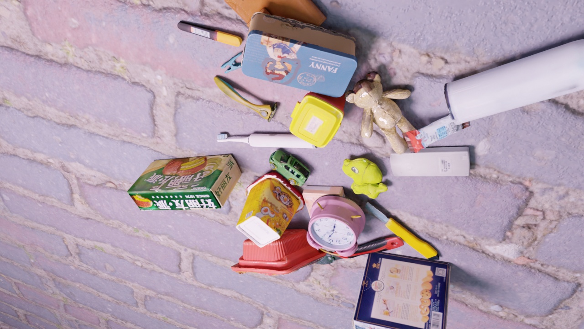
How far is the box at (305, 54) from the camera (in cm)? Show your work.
Edges: (245, 40), (357, 67)
Real size: about 17.7 cm
Apparent size = sqrt((357 - 245)^2 + (67 - 40)^2) = 115 px
Focal length: about 420 px
Depth = focal length * real size / apparent size = 420 * 17.7 / 115 = 64.6 cm
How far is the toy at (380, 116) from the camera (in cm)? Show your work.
Edges: (346, 92), (415, 129)
Real size: about 13.0 cm
Apparent size = sqrt((415 - 346)^2 + (129 - 92)^2) = 78 px
Depth = focal length * real size / apparent size = 420 * 13.0 / 78 = 70.0 cm
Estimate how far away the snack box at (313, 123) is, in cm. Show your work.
Edges: (290, 116), (343, 116)
Real size: about 9.0 cm
Apparent size = 343 - 290 = 53 px
Depth = focal length * real size / apparent size = 420 * 9.0 / 53 = 71.3 cm
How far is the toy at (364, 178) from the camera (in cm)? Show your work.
Edges: (356, 158), (375, 198)
Real size: about 8.6 cm
Apparent size = sqrt((375 - 356)^2 + (198 - 158)^2) = 44 px
Depth = focal length * real size / apparent size = 420 * 8.6 / 44 = 82.1 cm
